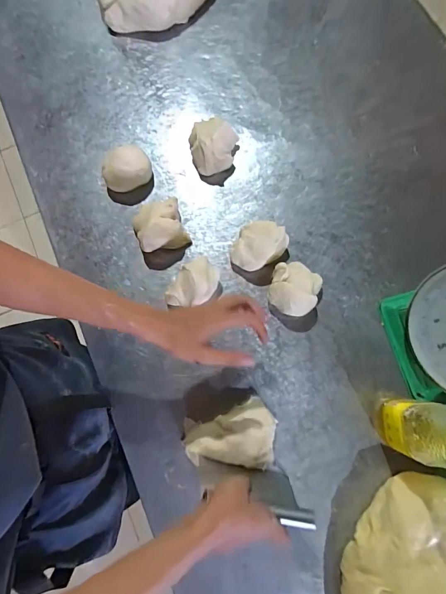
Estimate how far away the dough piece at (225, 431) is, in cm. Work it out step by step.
Endpoints: (184, 433), (275, 433)
True span ≈ 13.9 cm
Span in pixels = 275 − 184 = 91 px
Focal length ≈ 330 px
Distance = focal length × true span ÷ span in pixels = 330 × 13.9 ÷ 91 = 50.4 cm
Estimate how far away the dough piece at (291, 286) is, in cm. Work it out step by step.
Endpoints: (294, 261), (294, 317)
True span ≈ 9.4 cm
Span in pixels = 317 − 261 = 56 px
Distance = focal length × true span ÷ span in pixels = 330 × 9.4 ÷ 56 = 55.4 cm
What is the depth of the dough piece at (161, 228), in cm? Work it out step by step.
Endpoints: (153, 201), (170, 249)
True span ≈ 9.1 cm
Span in pixels = √((170 − 153)² + (249 − 201)²) = 51 px
Distance = focal length × true span ÷ span in pixels = 330 × 9.1 ÷ 51 = 58.9 cm
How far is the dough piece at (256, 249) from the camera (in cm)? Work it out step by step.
Endpoints: (231, 246), (288, 246)
True span ≈ 10.1 cm
Span in pixels = 288 − 231 = 57 px
Distance = focal length × true span ÷ span in pixels = 330 × 10.1 ÷ 57 = 58.5 cm
